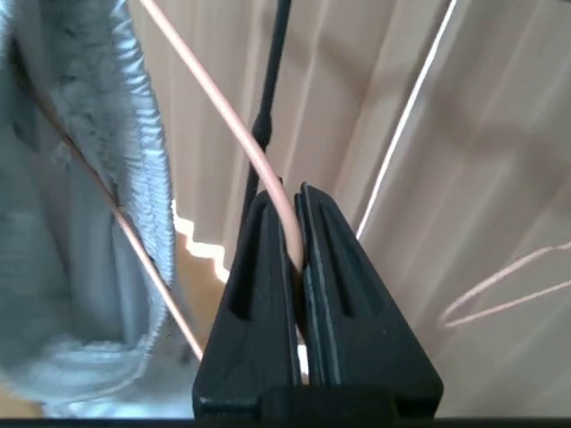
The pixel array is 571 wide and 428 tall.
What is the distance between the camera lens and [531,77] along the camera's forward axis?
0.580m

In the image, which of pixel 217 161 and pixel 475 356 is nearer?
pixel 475 356

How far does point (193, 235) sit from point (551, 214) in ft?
3.382

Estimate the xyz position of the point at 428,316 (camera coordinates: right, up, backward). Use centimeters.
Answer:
(32.0, -23.1, -88.1)

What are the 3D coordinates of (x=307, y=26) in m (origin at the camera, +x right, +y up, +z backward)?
(0.042, 0.363, -0.751)

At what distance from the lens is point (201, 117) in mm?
1025

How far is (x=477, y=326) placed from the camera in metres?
0.818

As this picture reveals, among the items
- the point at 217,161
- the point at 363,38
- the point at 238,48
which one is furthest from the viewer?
the point at 217,161

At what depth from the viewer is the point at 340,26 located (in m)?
0.703

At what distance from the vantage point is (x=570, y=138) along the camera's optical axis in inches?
23.02

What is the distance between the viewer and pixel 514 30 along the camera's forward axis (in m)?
0.566

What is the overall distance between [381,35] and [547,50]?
24.3cm

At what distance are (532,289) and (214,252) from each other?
36.14 inches

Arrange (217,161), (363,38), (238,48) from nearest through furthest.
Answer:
1. (363,38)
2. (238,48)
3. (217,161)

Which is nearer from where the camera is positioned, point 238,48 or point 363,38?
point 363,38

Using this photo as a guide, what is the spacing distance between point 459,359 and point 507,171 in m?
0.461

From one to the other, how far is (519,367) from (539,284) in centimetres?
21.3

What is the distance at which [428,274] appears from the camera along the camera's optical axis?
83.4 centimetres

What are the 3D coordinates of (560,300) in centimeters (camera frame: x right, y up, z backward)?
(48.1, -15.1, -69.7)

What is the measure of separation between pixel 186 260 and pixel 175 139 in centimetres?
46.4

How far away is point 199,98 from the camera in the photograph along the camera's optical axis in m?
1.005

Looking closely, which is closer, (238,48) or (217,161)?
(238,48)

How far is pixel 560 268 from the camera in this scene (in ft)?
2.210
